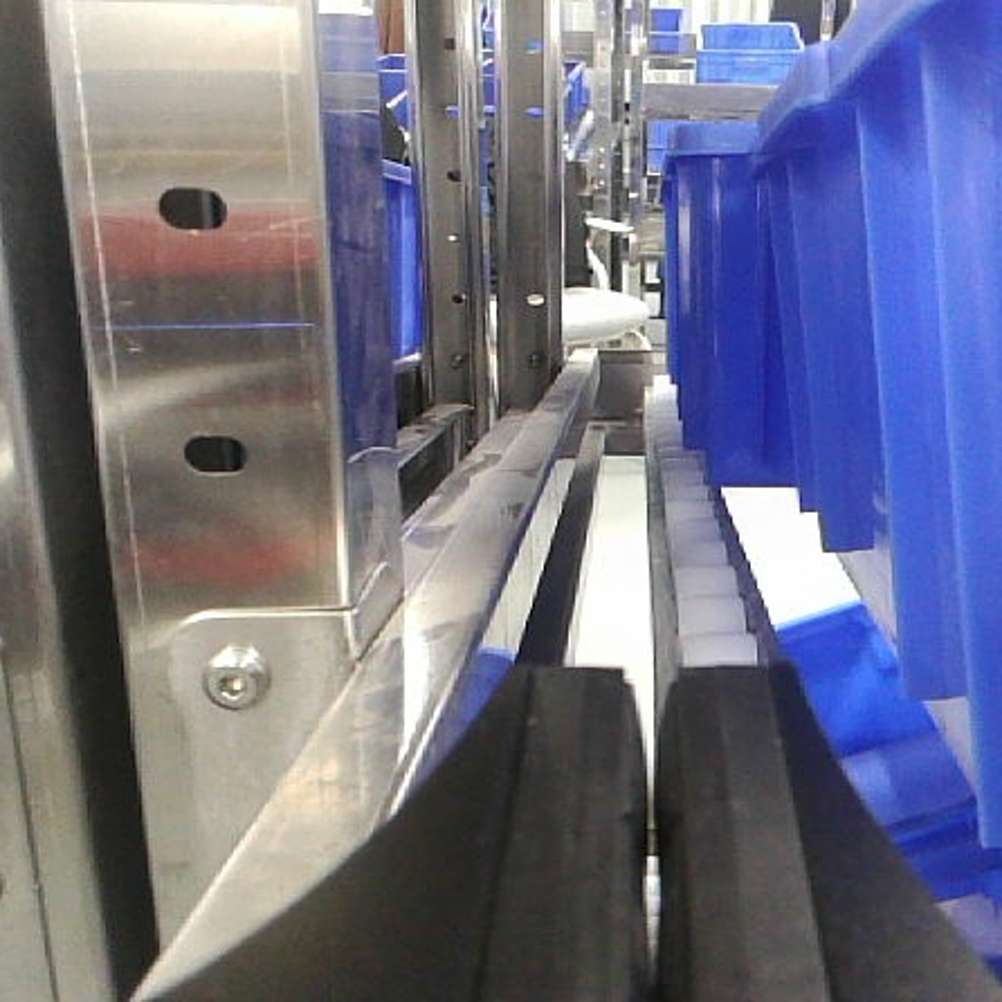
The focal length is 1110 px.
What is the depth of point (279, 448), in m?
0.23
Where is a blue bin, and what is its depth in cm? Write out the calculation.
Pixel: (729, 362)
Endpoints: (706, 121), (738, 484)
Span in the image = √((738 - 706)² + (484 - 121)²) = 364 px
True span ≈ 16.9 cm
Distance from the camera = focal length · true span / span in the image = 1110 · 16.9 / 364 = 51.5 cm
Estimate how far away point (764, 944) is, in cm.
7.0
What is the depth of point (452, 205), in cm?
86.6
